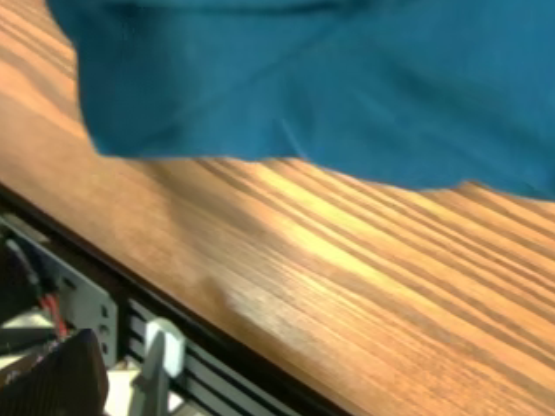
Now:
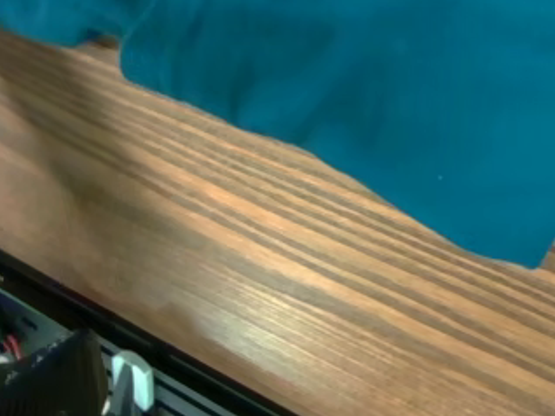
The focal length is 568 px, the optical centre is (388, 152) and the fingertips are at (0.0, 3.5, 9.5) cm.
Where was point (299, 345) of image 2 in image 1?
[330, 327]
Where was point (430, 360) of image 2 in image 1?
[457, 351]
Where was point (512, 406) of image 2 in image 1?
[531, 400]
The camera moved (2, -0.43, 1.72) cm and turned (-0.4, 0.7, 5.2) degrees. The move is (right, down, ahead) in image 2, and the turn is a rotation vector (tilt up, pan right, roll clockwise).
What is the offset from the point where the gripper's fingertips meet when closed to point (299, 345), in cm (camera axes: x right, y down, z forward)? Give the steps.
Match in image 1: (330, 327)
Lens distortion: small
Without the rotation = (330, 327) rotated by (0.4, -0.7, -5.2) degrees = (339, 328)
Shift in x = 339 − 299 = 40 px
Pixels from centre = 339 − 388 = -49 px
Depth = (focal length × move right − pixels from centre × move ahead) / shift = (568 × 2 − (-49) × 1.72) / 40 = (1136 − (-84.28)) / 40 = 1220.28 / 40 = 30.5 cm
Right of the camera = (x − centre x) × depth / focal length = (299 − 388) × 30.5 / 568 = -4.8 cm
Down from the camera = (y − centre y) × depth / focal length = (345 − 152) × 30.5 / 568 = 10.4 cm
Offset = (right, down, depth) − fingertips = (-4.8, 10.4, 30.5) − (0.0, 3.5, 9.5) = (-4.8, 6.9, 21.0) cm
Is that point where the fingertips would close? no
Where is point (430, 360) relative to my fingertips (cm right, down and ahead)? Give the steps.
Match in image 1: (457, 351)
Lens distortion: small
Without the rotation = (457, 351) rotated by (0.4, -0.7, -5.2) degrees = (467, 340)
Shift in x = 467 − 430 = 37 px
Pixels from centre = 467 − 388 = 79 px
Depth = (focal length × move right − pixels from centre × move ahead) / shift = (568 × 2 − 79 × 1.72) / 37 = (1136 − 135.88) / 37 = 1000.12 / 37 = 27.0 cm
Right of the camera = (x − centre x) × depth / focal length = (430 − 388) × 27.0 / 568 = 2.0 cm
Down from the camera = (y − centre y) × depth / focal length = (360 − 152) × 27.0 / 568 = 9.9 cm
Offset = (right, down, depth) − fingertips = (2.0, 9.9, 27.0) − (0.0, 3.5, 9.5) = (2.0, 6.4, 17.5) cm
Is that point where the fingertips would close? no
